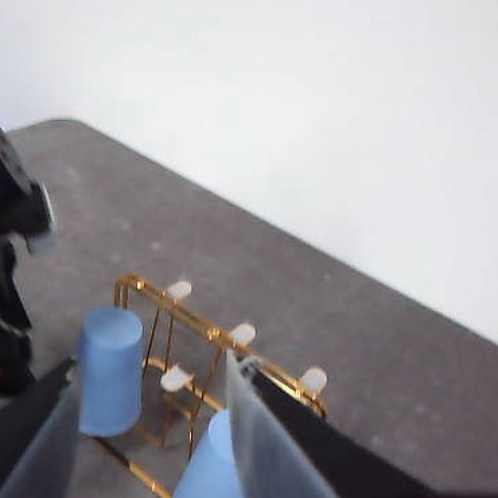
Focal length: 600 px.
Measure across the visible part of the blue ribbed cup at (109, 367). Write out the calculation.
True size ≈ 12.9 cm
Endpoints: (109, 307), (109, 435)
Size in pixels = 435 - 307 = 128 px
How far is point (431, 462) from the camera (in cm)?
66.2
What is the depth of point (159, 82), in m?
1.015
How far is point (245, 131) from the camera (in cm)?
95.1
